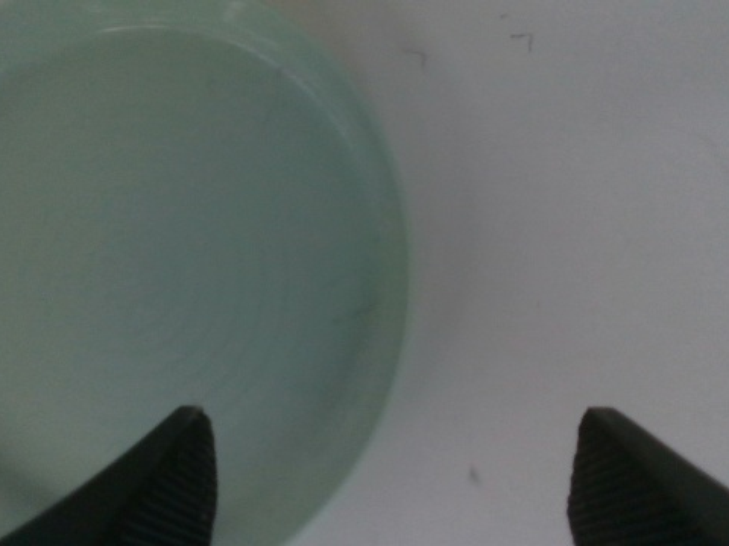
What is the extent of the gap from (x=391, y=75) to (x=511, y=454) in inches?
4.73

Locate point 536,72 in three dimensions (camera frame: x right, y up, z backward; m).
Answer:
(0.052, 0.061, -0.208)

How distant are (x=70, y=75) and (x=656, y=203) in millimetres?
187

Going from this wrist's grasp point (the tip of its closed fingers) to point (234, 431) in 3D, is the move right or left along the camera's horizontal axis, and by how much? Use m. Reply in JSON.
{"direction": "left", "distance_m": 0.046}

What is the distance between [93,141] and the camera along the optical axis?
22.4 cm

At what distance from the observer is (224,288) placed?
0.217 m

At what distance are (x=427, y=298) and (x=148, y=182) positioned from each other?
97 mm

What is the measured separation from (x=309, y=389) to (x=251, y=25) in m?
0.116

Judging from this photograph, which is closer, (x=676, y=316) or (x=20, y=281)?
(x=676, y=316)

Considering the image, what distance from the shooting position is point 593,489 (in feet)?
0.353

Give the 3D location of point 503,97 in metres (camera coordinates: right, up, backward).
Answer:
(0.042, 0.053, -0.209)

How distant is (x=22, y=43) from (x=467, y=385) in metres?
0.184

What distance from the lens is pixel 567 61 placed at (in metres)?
0.207

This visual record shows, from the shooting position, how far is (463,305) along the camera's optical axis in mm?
208

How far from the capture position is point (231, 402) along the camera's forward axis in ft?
0.706

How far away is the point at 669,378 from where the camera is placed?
198mm

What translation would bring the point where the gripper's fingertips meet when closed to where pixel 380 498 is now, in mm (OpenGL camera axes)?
(-1, -37, -90)

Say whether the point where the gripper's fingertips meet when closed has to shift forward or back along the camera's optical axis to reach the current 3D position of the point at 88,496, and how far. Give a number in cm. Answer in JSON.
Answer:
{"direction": "back", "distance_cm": 3.4}

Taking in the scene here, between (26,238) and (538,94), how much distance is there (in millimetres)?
171

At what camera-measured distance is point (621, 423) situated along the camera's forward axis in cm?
10.9

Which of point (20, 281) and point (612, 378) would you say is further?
point (20, 281)

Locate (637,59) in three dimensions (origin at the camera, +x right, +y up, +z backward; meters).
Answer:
(0.080, 0.063, -0.204)

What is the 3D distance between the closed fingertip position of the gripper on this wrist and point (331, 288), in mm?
95

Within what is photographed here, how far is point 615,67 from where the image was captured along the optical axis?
0.205 m
